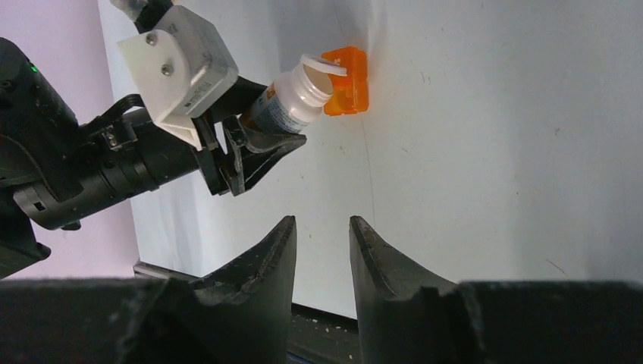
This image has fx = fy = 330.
[request] Camera distance of the spot at pixel 443,260? In centimetres, please. Tell me briefly.
[reply] 27.9 cm, roughly.
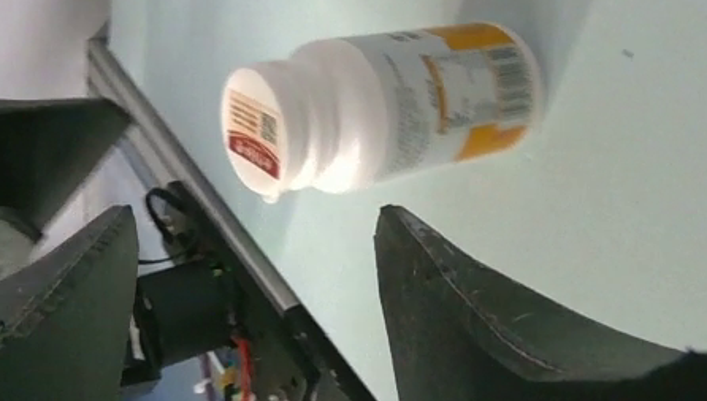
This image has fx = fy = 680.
[request] Camera distance of the spot at pixel 393,392? In centimetres, please. Tell me briefly.
[reply] 35.8 cm, roughly.
